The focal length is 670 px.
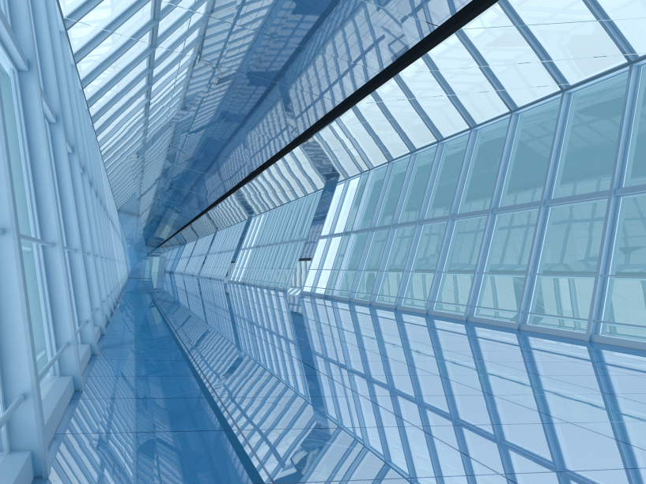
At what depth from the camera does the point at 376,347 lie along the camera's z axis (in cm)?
852

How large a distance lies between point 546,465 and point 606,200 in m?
42.5

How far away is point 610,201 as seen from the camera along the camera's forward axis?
1084 centimetres

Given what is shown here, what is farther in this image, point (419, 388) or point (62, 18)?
point (62, 18)

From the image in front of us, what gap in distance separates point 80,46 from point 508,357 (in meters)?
8.46

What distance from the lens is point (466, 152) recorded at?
16851mm

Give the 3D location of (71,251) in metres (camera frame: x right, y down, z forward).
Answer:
(-2.34, 0.06, 6.54)

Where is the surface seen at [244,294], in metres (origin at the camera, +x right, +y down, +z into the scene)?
(-2.69, 1.69, 24.48)

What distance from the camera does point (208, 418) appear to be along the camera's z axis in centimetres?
427

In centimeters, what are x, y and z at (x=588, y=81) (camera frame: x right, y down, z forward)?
(503, -295, 1228)

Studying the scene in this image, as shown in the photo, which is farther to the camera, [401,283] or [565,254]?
[565,254]

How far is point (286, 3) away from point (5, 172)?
5.32 meters

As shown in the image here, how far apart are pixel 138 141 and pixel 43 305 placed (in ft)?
92.7

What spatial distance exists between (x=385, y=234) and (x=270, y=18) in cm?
3151

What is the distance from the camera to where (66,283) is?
16.2 ft

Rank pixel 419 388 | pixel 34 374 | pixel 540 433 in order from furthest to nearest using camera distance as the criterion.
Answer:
pixel 419 388, pixel 540 433, pixel 34 374

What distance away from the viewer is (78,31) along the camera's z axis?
1048 cm

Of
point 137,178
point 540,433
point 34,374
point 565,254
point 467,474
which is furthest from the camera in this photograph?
point 565,254

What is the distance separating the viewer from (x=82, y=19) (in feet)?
32.3

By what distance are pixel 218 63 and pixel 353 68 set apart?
8.08 ft

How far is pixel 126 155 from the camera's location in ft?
73.7

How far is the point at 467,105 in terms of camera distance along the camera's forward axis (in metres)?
13.1

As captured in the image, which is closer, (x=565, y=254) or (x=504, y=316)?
(x=504, y=316)
